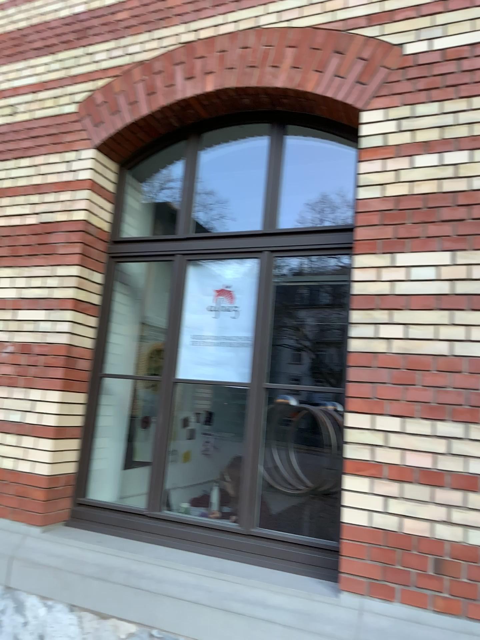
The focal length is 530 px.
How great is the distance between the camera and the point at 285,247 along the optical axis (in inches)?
120

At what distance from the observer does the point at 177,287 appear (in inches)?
130

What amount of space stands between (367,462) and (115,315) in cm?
217

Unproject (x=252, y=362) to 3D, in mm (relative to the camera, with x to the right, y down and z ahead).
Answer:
(76, 278, 2982)

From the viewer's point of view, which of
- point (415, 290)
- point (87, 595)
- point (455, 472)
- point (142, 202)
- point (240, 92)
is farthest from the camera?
point (142, 202)

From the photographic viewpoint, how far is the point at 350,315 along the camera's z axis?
2.58m

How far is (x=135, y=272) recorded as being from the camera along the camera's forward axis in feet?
13.9

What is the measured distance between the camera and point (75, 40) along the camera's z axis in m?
3.65

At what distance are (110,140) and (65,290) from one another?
1028mm

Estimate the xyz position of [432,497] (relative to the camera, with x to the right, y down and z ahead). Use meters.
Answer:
(0.83, 0.79, 2.29)

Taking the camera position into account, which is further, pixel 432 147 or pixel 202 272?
pixel 202 272

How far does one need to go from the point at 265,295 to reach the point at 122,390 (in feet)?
4.99

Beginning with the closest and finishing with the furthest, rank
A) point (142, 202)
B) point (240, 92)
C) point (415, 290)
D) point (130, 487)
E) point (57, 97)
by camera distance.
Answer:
point (415, 290) → point (240, 92) → point (57, 97) → point (130, 487) → point (142, 202)

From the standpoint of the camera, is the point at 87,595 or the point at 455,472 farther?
the point at 87,595

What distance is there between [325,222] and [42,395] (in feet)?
8.60

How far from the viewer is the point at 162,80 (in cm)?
330

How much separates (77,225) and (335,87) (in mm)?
1756

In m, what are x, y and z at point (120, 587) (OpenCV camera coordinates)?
(-0.60, 1.38, 2.66)

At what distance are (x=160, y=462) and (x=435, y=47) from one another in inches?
105

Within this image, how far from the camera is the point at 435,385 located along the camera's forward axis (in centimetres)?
237

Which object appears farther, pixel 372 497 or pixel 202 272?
pixel 202 272

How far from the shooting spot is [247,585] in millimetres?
2480

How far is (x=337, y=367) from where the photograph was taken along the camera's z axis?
2.56 metres
